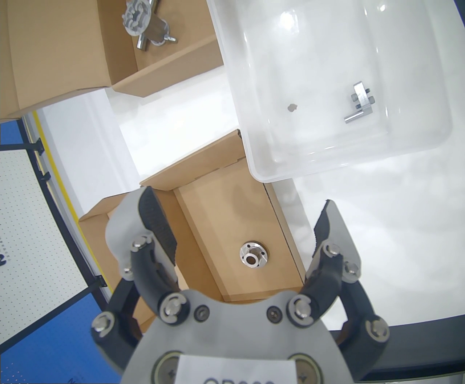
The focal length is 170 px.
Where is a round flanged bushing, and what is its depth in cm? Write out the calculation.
Position in the image: (254, 256)
Edges: (251, 241), (255, 268)
Size in pixels = sqrt((255 - 251)^2 + (268 - 241)^2) = 27 px
Physical size: about 4.9 cm
Distance from the camera = focal length * physical size / size in pixels = 170 * 4.9 / 27 = 30.9 cm
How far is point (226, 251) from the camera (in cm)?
35.7
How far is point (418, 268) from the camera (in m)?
0.249
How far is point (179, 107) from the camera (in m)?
0.319
